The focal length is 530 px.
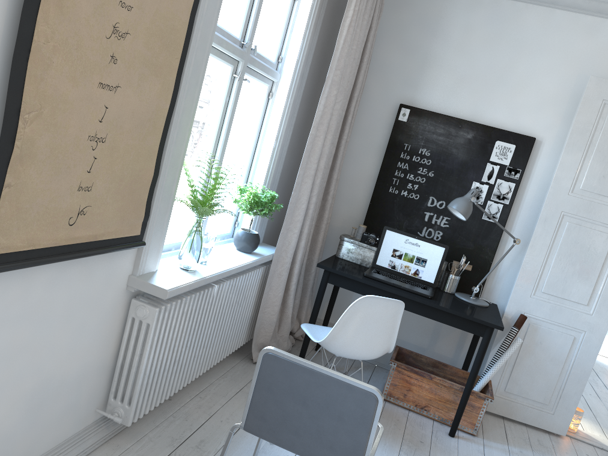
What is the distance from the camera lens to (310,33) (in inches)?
125

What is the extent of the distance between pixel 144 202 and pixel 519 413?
3.02 meters

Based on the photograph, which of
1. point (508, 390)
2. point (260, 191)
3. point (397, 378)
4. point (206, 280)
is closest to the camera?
point (206, 280)

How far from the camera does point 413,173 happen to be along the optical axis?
3838 millimetres

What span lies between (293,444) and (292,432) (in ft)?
0.16

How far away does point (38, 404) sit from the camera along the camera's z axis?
1.85 m

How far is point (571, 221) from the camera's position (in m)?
3.49

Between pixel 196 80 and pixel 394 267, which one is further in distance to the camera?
pixel 394 267

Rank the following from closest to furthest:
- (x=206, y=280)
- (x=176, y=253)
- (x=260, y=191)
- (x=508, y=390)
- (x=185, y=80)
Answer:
(x=185, y=80) < (x=206, y=280) < (x=176, y=253) < (x=260, y=191) < (x=508, y=390)

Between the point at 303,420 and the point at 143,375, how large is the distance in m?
0.82

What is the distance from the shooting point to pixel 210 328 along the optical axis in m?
2.78

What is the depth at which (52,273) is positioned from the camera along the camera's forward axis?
1713 mm

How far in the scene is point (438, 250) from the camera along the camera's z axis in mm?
3506

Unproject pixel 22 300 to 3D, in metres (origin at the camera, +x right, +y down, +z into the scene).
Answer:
(-0.86, 0.22, 1.62)

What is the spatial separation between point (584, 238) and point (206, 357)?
8.28 ft

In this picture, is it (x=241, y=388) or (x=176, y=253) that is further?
(x=241, y=388)

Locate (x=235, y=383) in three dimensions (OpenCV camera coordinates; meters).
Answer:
(-0.41, 0.91, 3.12)

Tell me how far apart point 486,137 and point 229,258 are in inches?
79.2

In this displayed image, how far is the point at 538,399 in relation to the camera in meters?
3.65

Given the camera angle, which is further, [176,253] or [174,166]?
[176,253]

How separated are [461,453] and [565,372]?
109 centimetres

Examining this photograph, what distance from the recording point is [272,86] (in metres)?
3.20

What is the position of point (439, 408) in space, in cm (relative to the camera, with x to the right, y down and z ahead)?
(86, 115, 336)
